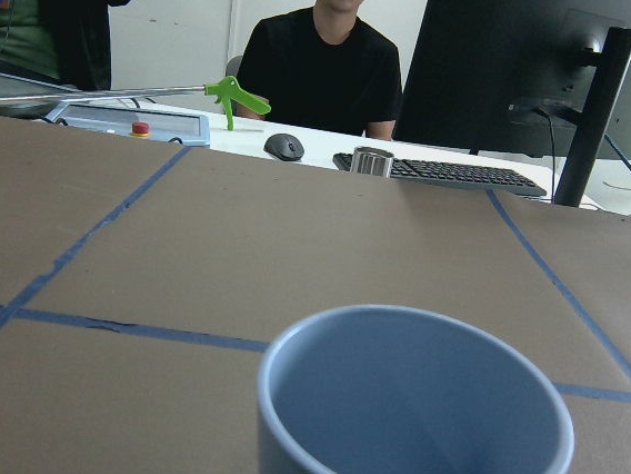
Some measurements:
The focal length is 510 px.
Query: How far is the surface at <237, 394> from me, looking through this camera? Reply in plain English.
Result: It's roughly 27.2 centimeters from the lens.
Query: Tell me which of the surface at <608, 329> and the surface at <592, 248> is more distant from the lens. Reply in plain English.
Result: The surface at <592, 248> lies farther out.
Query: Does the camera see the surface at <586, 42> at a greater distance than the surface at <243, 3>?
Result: nope
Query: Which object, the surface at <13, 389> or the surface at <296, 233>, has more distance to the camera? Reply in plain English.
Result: Looks like the surface at <296, 233>.
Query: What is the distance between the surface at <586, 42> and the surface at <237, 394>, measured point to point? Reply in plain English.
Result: Somewhere around 74.4 centimeters.
